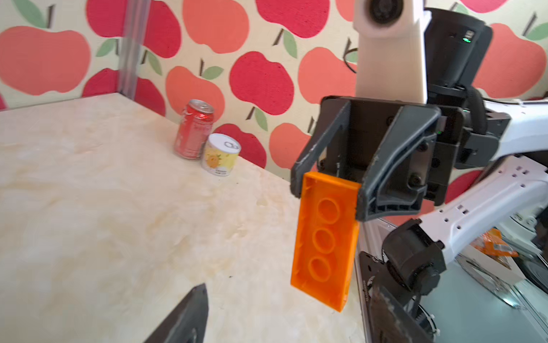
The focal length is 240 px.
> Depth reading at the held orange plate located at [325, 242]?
118 mm
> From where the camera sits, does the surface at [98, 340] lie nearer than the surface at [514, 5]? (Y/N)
Y
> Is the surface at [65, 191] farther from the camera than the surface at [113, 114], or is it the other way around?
the surface at [113, 114]
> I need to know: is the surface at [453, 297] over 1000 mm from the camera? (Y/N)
N
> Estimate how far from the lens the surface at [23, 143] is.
421 mm
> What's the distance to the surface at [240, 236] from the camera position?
447 mm
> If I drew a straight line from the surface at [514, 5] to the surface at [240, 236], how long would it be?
733 mm
